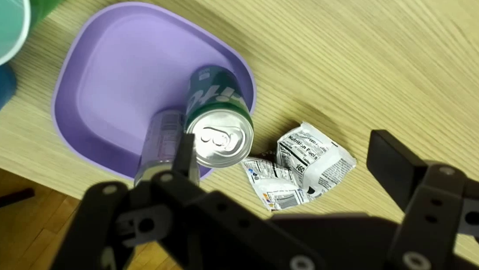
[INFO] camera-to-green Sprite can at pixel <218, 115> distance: 24.2 cm
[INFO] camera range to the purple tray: 32.2 cm
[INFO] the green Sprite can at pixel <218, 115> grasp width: 5.2 cm
